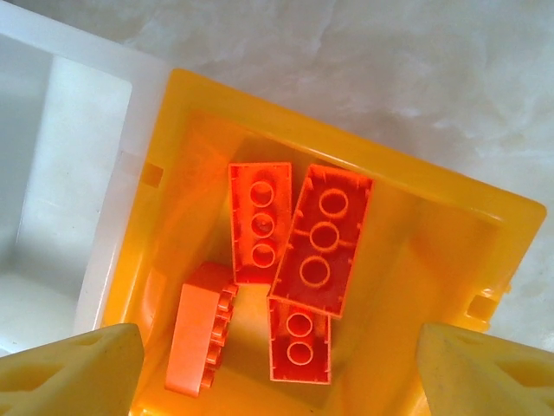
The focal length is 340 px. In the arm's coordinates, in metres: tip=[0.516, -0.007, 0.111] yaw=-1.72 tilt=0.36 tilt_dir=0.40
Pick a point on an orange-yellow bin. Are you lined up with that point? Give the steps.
Orange-yellow bin: pixel (389, 165)
Spot straight below the gripper: (304, 270)
Gap right in the picture ≈ 0.030 m
Gap up in the picture ≈ 0.047 m
Picture right, in the arm's axes = (cos(yaw), sin(yaw)) = (cos(-1.72), sin(-1.72)) = (-0.149, -0.989)
Picture up, in the arm's axes = (-sin(yaw), cos(yaw)) = (0.989, -0.149)
Move = gap right · picture right + gap up · picture up = 0.030 · (-0.149, -0.989) + 0.047 · (0.989, -0.149) = (0.042, -0.037) m
Target = tip + move = (0.516, -0.007) + (0.042, -0.037) = (0.558, -0.044) m
Distance to move = √(0.042² + (-0.037)²) = 0.056 m
Lined up (within 0.02 m)? 0.056 ≥ 0.02, so no
